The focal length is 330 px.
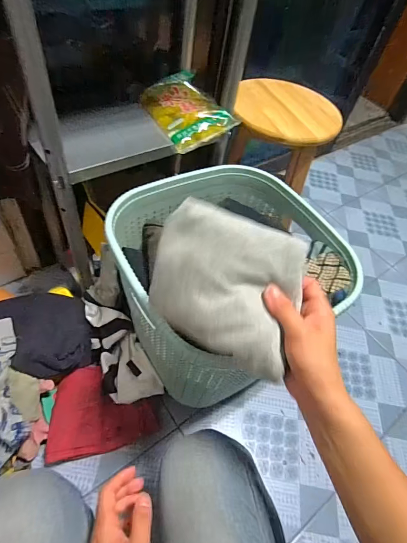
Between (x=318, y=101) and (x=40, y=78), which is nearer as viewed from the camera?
(x=40, y=78)

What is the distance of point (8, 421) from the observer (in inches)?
23.31

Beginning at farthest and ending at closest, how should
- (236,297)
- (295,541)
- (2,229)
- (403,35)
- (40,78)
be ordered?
(403,35), (2,229), (295,541), (40,78), (236,297)

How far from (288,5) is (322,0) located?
122 millimetres

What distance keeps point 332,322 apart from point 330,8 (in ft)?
4.42

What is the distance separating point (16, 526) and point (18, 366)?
13.60 inches

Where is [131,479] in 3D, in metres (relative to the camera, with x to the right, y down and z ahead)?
(-0.086, 0.249, 0.399)

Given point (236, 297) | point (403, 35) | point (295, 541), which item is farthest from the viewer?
point (403, 35)

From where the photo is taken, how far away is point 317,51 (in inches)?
50.50

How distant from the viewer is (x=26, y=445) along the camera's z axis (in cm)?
65.2

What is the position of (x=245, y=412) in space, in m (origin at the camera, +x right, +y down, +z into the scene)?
(0.099, 0.328, 0.778)

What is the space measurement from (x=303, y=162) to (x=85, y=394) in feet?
2.35

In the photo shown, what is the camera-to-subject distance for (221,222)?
1.129 feet

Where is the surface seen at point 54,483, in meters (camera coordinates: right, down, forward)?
(-0.168, 0.238, 0.375)

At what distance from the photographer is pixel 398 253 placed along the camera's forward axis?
3.787ft

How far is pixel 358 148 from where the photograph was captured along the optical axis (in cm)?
154.4

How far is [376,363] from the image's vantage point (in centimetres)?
89.6

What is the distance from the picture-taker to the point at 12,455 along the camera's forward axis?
0.61 metres

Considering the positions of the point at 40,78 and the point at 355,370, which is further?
the point at 355,370

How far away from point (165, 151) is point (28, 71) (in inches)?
10.47

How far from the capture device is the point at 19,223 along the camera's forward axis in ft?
2.58

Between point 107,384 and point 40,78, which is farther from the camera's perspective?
point 107,384

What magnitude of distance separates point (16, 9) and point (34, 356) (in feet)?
1.76
